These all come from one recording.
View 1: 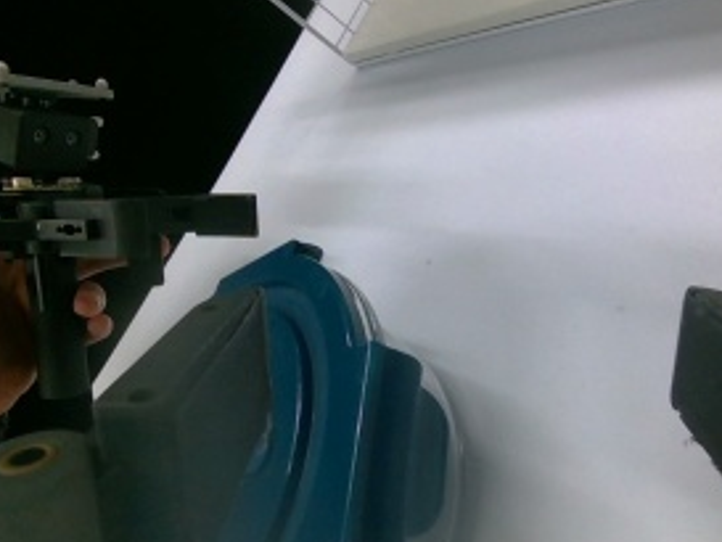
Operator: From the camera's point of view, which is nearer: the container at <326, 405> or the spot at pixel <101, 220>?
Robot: The container at <326, 405>
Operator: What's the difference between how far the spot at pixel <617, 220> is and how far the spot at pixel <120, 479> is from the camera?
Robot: 12 centimetres
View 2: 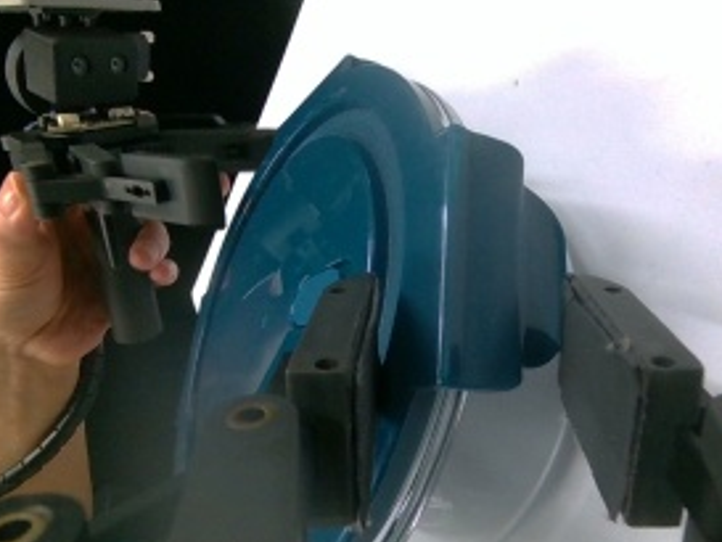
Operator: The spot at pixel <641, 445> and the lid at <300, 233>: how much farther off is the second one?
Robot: 11 centimetres
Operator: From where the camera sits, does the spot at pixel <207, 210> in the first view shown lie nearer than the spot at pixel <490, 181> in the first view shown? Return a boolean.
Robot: False
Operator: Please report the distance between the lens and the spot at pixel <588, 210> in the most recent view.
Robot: 16 centimetres
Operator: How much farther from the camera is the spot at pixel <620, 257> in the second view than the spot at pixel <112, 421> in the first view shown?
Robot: 8 centimetres
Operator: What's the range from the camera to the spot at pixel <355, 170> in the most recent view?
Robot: 13 centimetres
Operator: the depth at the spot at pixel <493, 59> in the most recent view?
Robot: 22 centimetres
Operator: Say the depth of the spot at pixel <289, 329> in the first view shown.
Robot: 18 centimetres
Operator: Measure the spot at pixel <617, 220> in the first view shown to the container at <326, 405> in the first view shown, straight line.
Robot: 11 centimetres
